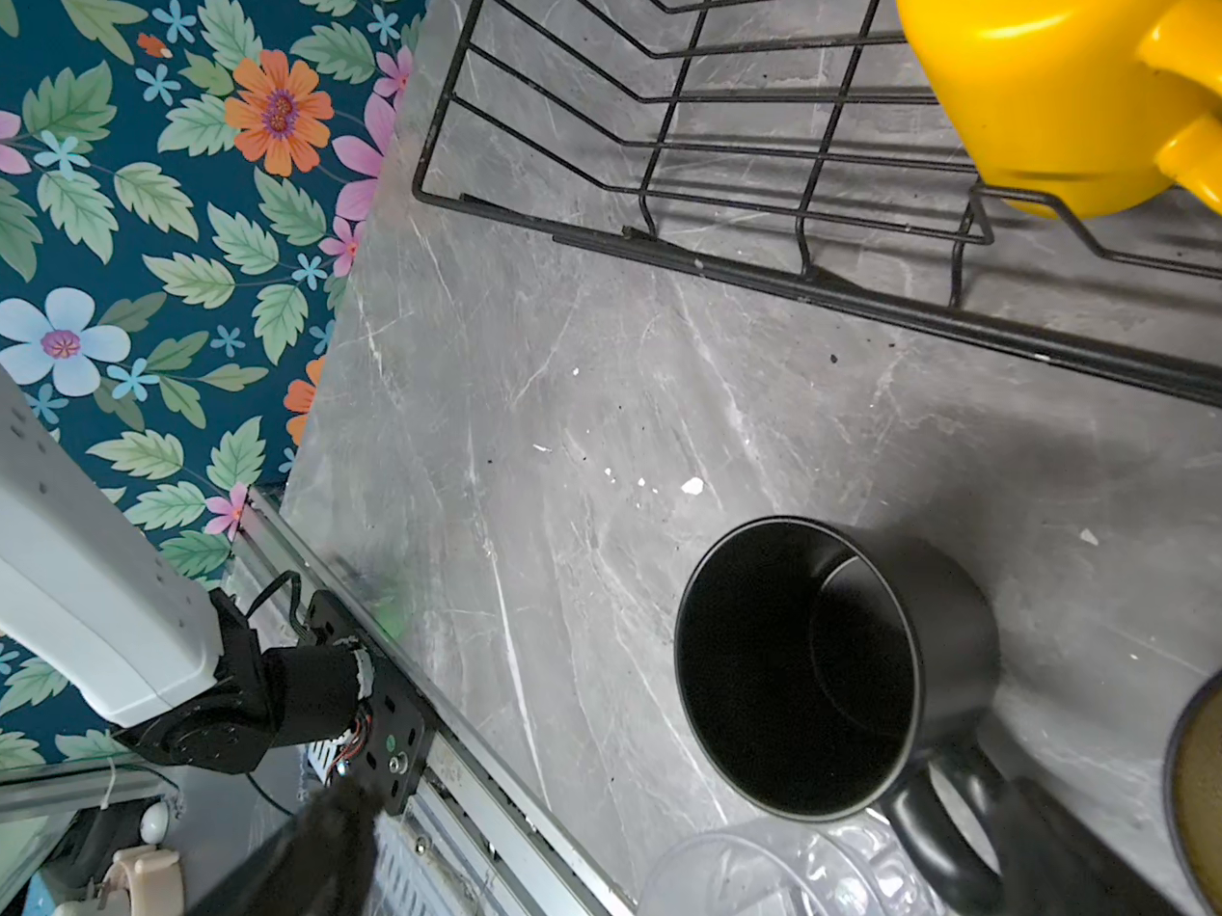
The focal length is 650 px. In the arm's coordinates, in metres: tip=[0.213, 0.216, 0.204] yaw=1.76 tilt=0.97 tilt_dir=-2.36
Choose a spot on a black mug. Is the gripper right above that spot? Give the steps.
Black mug: at (836, 639)
Where the gripper would land: (923, 731)
Offset right in the image ≈ -0.059 m
Offset up in the image ≈ 0.023 m
Image right, in the arm's axes = (cos(yaw), sin(yaw)) = (cos(1.76), sin(1.76)) = (-0.188, 0.982)
Image up, in the arm's axes = (-sin(yaw), cos(yaw)) = (-0.982, -0.188)
Move = offset right × image right + offset up × image up = -0.059 × (-0.188, 0.982) + 0.023 × (-0.982, -0.188) = (-0.011, -0.062) m
Goal = tip + move = (0.213, 0.216) + (-0.011, -0.062) = (0.202, 0.154) m
Length of the move = √((-0.011)² + (-0.062)²) = 0.063 m
Lined up (within 0.02 m)? 0.063 ≥ 0.02, so no
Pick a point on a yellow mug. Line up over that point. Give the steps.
Yellow mug: at (1093, 37)
Where the gripper would land: (923, 731)
Offset right in the image ≈ 0.067 m
Offset up in the image ≈ 0.146 m
Image right, in the arm's axes = (cos(yaw), sin(yaw)) = (cos(1.76), sin(1.76)) = (-0.188, 0.982)
Image up, in the arm's axes = (-sin(yaw), cos(yaw)) = (-0.982, -0.188)
Move = offset right × image right + offset up × image up = 0.067 × (-0.188, 0.982) + 0.146 × (-0.982, -0.188) = (-0.156, 0.038) m
Goal = tip + move = (0.213, 0.216) + (-0.156, 0.038) = (0.057, 0.254) m
Length of the move = √((-0.156)² + 0.038²) = 0.161 m
Already lined up (within 0.02 m)? 0.161 ≥ 0.02, so no
